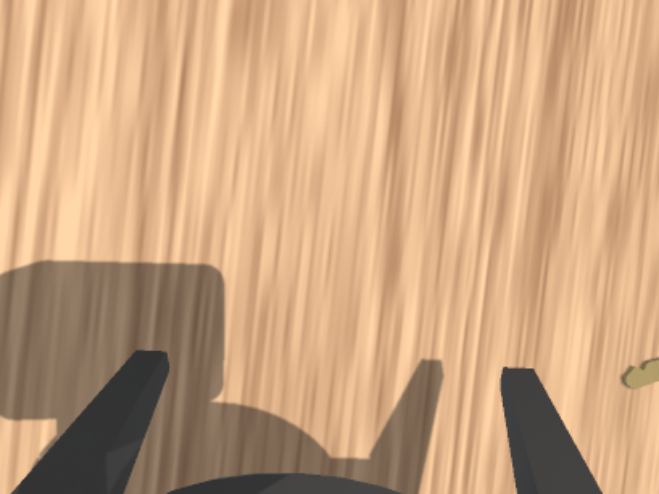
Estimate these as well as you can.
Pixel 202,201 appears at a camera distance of 187 mm.
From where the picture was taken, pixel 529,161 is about 207 mm away.
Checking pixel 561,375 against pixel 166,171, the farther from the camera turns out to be pixel 561,375.
